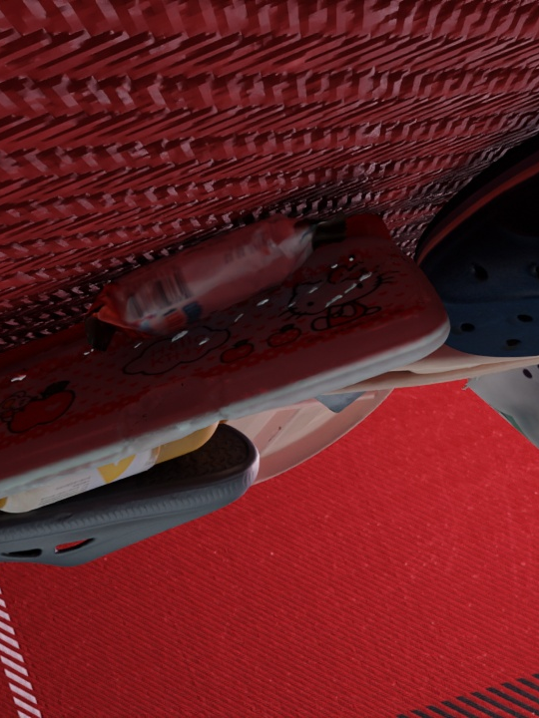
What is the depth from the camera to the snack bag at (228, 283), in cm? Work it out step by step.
Opposite edges: (85, 329), (343, 223)
Real size across the view: about 10.2 cm
Size in pixels = sqrt((343 - 85)^2 + (329 - 223)^2) = 279 px
Focal length: about 920 px
Distance = focal length * real size / size in pixels = 920 * 10.2 / 279 = 33.6 cm
